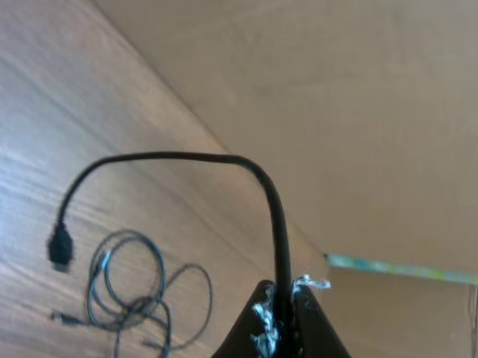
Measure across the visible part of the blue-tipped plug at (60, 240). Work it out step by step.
Real size ≈ 6.8 cm
Opposite edges: (60, 223), (60, 271)
Size in pixels = 271 - 223 = 48 px
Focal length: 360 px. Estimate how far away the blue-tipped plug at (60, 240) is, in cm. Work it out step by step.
Depth = focal length * real size / size in pixels = 360 * 6.8 / 48 = 51.0 cm
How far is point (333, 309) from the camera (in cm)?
110.7
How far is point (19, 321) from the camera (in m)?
0.458
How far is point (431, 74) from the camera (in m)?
0.481
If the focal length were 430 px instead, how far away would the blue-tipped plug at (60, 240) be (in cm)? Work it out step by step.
Depth = focal length * real size / size in pixels = 430 * 6.8 / 48 = 60.9 cm
